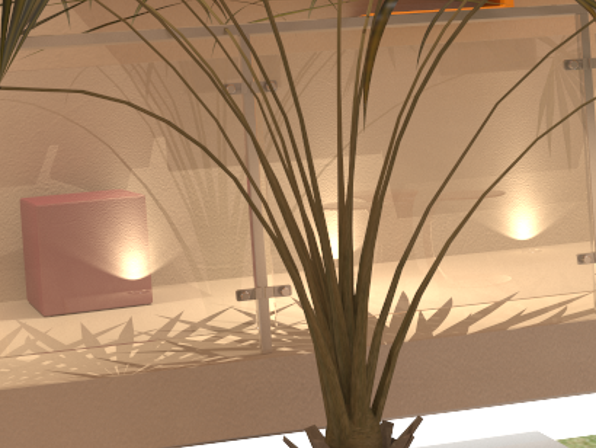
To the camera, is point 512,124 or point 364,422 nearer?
point 364,422

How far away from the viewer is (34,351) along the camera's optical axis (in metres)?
3.36

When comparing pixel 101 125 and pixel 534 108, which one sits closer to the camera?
pixel 101 125

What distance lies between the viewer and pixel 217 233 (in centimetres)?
346

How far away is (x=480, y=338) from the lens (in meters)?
3.65

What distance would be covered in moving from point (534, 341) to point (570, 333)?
0.11 m

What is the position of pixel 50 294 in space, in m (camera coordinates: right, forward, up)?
(-0.65, 3.36, -0.18)

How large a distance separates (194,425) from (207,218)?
0.54 m

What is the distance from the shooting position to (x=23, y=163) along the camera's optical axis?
130 inches

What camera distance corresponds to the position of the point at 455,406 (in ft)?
12.0

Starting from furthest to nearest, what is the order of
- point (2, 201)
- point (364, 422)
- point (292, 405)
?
point (292, 405) → point (2, 201) → point (364, 422)

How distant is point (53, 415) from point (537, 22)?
276 centimetres

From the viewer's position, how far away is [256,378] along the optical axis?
3.49 meters

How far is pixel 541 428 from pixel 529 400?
3.4 inches

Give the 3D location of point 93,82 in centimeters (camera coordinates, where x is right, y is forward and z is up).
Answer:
(-54, 334, 37)

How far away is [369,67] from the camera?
4.85 ft

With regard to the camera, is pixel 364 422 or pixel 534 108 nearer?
pixel 364 422

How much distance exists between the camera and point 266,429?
138 inches

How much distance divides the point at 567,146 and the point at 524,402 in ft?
2.41

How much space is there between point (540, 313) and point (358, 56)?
1077mm

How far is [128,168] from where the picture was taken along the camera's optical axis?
339cm

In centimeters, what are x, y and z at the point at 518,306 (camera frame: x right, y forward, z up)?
(67, 402, -25)

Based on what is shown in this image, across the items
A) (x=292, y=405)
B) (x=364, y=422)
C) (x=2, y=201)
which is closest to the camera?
(x=364, y=422)
